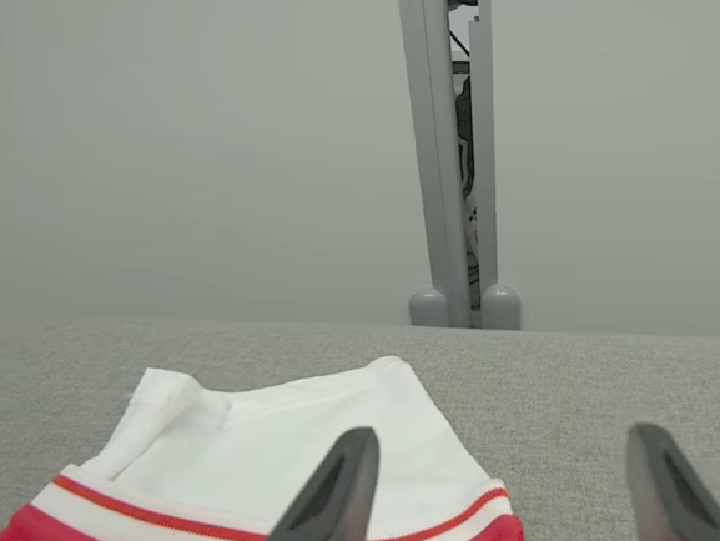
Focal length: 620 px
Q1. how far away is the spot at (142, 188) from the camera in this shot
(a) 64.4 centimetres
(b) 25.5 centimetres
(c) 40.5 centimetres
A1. a

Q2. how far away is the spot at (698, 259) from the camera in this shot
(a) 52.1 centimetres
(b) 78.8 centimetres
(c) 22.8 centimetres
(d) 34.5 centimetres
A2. a

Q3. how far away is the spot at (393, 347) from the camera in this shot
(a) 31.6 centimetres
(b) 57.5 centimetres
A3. a

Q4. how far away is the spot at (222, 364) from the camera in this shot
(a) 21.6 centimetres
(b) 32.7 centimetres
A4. b

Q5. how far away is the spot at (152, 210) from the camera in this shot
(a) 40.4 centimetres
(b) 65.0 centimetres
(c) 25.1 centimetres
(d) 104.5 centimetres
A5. b

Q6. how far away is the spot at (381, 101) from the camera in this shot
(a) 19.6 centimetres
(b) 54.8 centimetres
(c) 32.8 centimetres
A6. b

